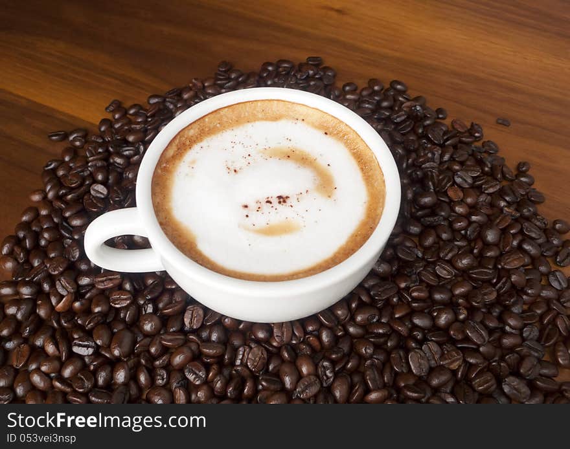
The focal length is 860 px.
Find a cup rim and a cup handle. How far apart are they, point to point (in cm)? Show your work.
Cup rim: at (269, 285), depth ≈ 31.6 cm
Cup handle: at (115, 254), depth ≈ 34.8 cm
Difference across the image ≈ 6.4 cm
Depth difference = 34.8 - 31.6 = 3.2 cm
Straight-line distance = sqrt(difference across the image^2 + depth difference^2) = sqrt(6.4^2 + 3.2^2) = 7.2 cm
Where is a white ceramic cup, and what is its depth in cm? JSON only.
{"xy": [214, 281], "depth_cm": 31.6}
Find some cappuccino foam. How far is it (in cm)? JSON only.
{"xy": [267, 191], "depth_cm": 34.6}
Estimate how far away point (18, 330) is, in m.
0.362
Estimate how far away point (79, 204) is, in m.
0.394
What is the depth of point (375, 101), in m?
0.441
